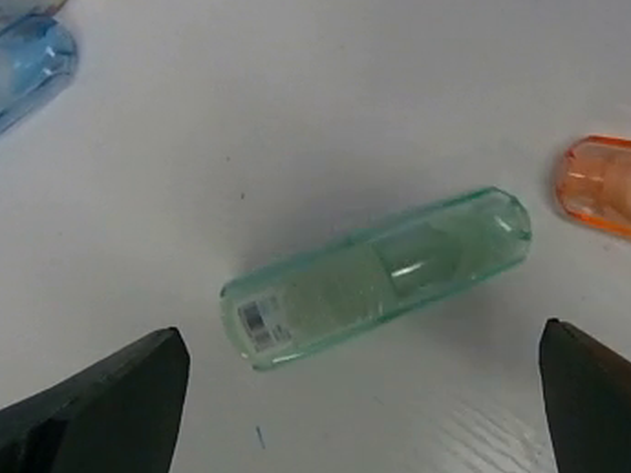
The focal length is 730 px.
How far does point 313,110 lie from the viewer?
194 mm

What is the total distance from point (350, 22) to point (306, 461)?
12.2 centimetres

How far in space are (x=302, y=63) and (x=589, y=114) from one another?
0.075 m

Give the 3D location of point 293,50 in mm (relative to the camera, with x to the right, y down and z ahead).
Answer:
(-5, -50, 195)

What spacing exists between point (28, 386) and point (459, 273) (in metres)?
0.148

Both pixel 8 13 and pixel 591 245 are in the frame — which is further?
pixel 8 13

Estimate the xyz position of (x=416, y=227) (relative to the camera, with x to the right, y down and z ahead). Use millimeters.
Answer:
(26, -2, 182)

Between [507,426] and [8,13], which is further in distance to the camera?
[8,13]

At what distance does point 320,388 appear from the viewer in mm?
202

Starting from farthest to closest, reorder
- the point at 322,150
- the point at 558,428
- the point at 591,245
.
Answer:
the point at 322,150 > the point at 591,245 > the point at 558,428

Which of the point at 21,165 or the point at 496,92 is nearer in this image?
the point at 496,92

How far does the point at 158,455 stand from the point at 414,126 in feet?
0.329

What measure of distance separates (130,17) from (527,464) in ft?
0.542

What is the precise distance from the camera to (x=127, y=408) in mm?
119

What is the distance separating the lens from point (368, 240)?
18.4 cm

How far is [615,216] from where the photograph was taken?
0.162m

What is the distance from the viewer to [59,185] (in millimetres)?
228

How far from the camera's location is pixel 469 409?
18.7 cm

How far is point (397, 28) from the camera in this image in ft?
0.601

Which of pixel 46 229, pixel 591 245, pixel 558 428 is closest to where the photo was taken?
pixel 558 428

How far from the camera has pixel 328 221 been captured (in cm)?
19.6

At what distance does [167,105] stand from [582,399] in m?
0.144

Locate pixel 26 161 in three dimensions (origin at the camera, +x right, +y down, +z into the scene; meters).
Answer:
(-0.088, -0.023, 0.232)
